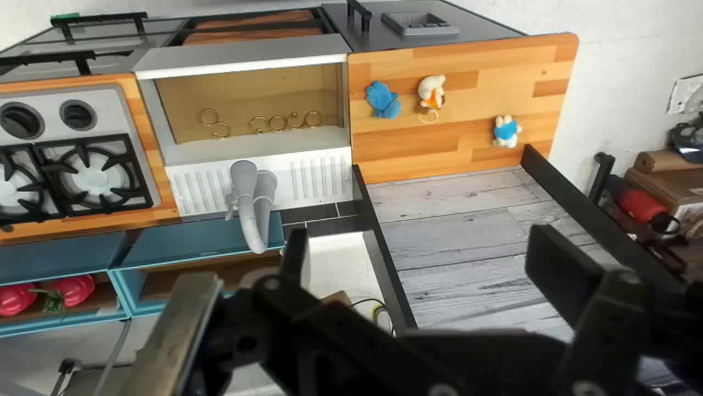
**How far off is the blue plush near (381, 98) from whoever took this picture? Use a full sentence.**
The blue plush near (381, 98) lies at roughly 66.7 cm from the camera.

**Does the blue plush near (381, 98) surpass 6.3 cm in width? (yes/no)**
no

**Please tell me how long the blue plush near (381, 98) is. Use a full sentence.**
The longest visible dimension of the blue plush near (381, 98) is 6.8 cm.

